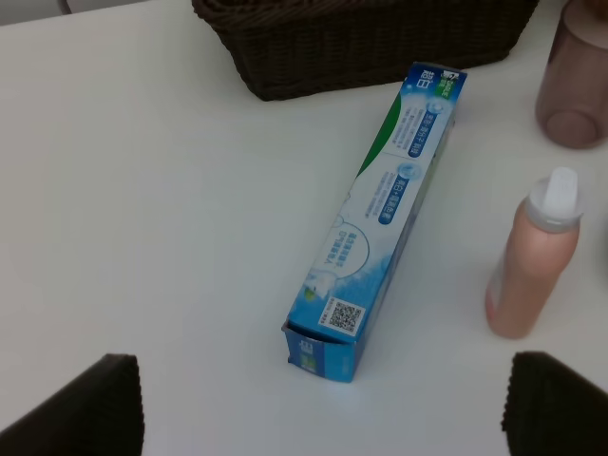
Q1. Tell me whether the toothpaste box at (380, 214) is left or right of the end effector. Reply in plain English.
A1. Easy: right.

Q2. Relative to the gripper, is the pump bottle on the left? Reply YES or NO.
A2. NO

Q3. Can you tell how far the cup is from the camera? A rough figure will do. Reply in plain English.
A3. 40 centimetres.

Q4. Does the dark basket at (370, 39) lie closer than 60 centimetres to the tips of the claw? Reply YES or NO.
A4. YES

Q5. Tell me the sideways offset of the cup relative to the end effector. A rough figure will do. Reply in plain English.
A5. Approximately 18 centimetres right.

Q6. What depth does the camera see the pump bottle at? A rough figure will do. Reply in plain English.
A6. About 30 centimetres from the camera.

Q7. Tell me how much farther the gripper must advance to line up with the toothpaste box. A rough figure will do. Reply in plain English.
A7. Still 23 centimetres.

